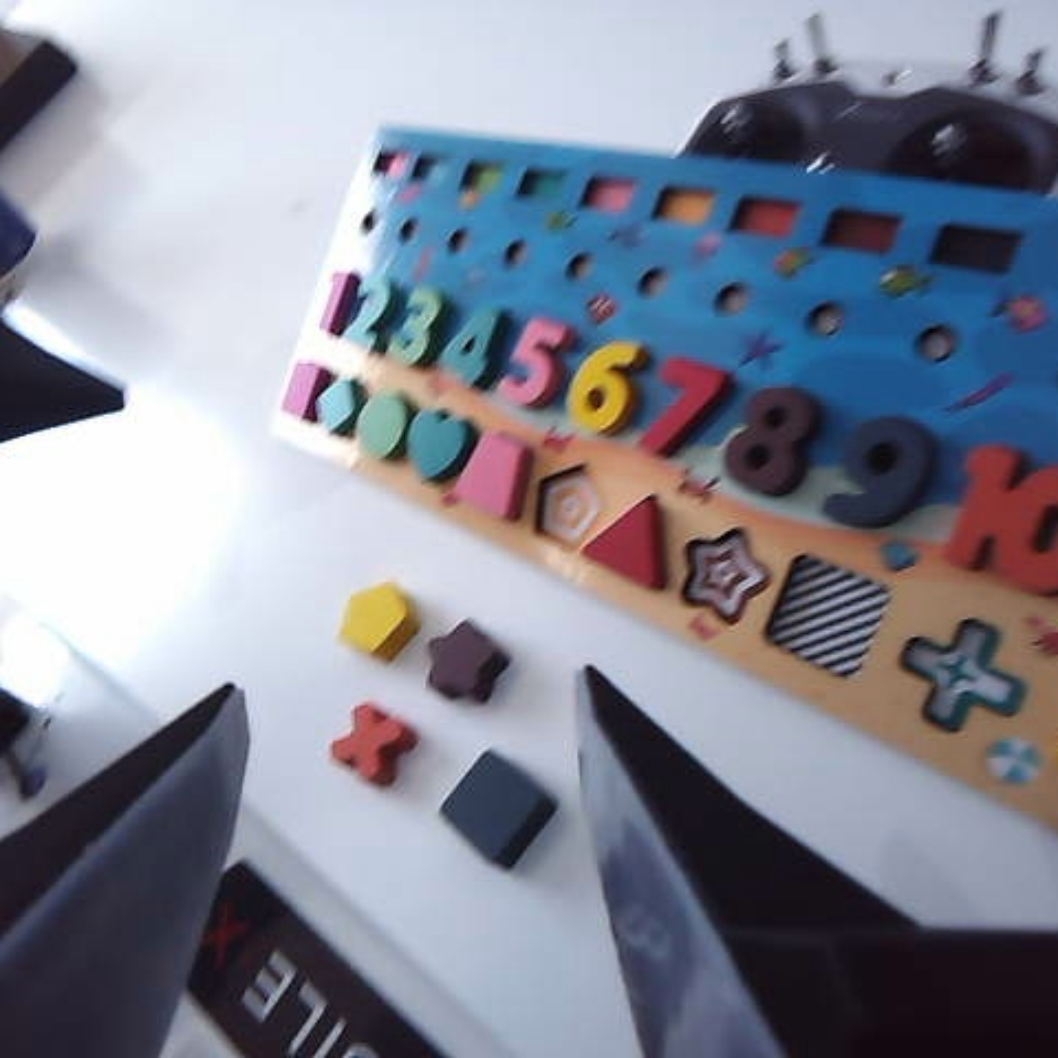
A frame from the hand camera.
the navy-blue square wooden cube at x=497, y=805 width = 32 mm
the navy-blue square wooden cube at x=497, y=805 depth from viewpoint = 342 mm
